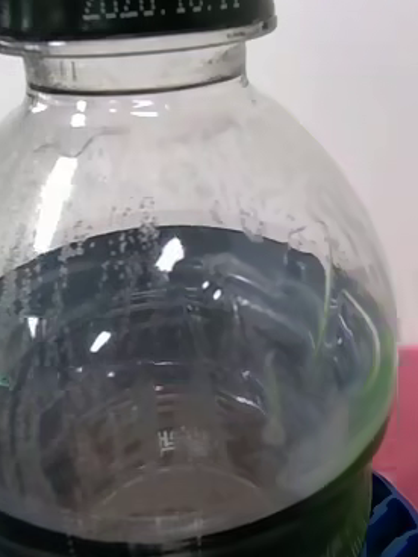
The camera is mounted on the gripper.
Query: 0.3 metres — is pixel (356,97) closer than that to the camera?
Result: no
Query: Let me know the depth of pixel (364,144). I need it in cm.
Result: It's 41.8 centimetres away.
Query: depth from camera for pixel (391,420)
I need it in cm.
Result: 37.3 centimetres.
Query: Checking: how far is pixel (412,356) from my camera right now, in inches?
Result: Somewhere near 13.8 inches.
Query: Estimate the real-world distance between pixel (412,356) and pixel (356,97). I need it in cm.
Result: roughly 17.8 centimetres
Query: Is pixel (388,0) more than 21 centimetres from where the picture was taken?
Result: yes
